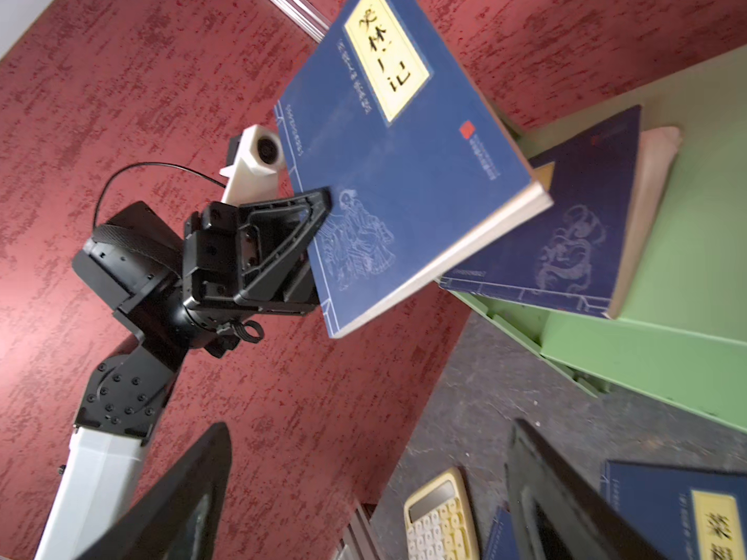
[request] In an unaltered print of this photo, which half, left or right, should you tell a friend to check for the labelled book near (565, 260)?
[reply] right
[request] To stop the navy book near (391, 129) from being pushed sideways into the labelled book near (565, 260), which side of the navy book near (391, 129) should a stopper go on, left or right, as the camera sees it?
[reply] right
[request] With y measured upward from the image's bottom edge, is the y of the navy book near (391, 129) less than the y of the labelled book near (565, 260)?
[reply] no
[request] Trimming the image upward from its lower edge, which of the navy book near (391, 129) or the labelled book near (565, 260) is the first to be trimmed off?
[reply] the labelled book
